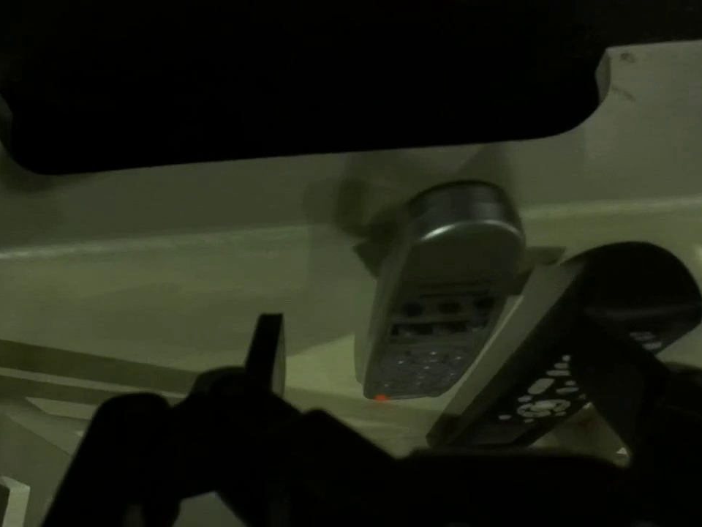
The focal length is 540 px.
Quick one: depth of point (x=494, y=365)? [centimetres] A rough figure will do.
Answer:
approx. 28 centimetres
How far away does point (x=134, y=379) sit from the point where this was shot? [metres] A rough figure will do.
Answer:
approx. 0.26 metres
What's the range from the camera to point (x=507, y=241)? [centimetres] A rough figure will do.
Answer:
approx. 16 centimetres
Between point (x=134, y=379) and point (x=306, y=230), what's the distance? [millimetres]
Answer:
approx. 139 millimetres
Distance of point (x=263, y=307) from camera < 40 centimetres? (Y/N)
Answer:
Y
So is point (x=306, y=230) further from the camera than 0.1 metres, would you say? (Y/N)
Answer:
Y
